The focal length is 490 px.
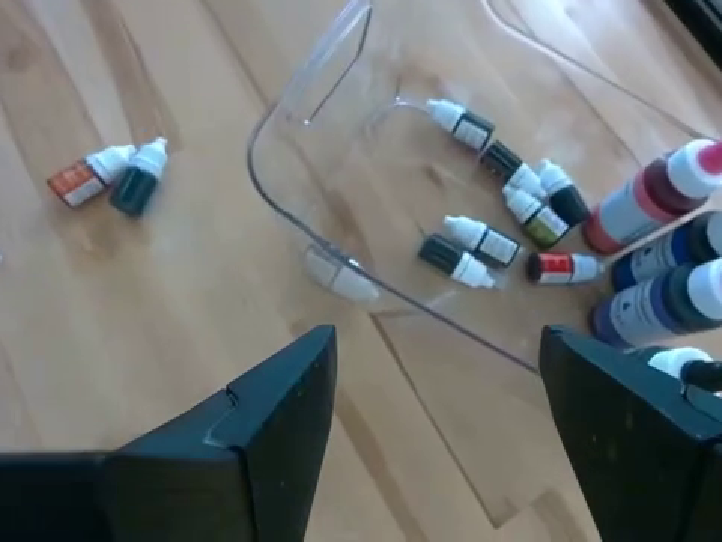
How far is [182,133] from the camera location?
311 millimetres

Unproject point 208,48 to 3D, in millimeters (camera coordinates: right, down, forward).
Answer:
(-100, -147, 331)

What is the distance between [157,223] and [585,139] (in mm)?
293

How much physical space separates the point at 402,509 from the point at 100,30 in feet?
1.134

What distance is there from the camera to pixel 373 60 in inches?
13.49

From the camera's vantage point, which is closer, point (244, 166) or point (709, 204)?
point (244, 166)

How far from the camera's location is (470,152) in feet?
1.078

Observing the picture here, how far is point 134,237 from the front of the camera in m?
0.289

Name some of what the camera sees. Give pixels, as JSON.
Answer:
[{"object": "clear plastic tray", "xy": [319, 226]}]

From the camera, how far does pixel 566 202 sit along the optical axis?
11.94 inches

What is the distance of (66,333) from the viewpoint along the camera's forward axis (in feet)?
0.886

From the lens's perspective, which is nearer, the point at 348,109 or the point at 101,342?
the point at 101,342

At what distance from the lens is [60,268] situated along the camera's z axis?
0.280 m

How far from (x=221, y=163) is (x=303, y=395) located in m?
0.255

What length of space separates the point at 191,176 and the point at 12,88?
0.119m

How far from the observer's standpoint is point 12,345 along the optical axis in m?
0.266

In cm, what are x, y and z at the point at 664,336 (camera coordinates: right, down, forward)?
(16.3, 3.5, 24.7)

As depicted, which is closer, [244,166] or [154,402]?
[154,402]
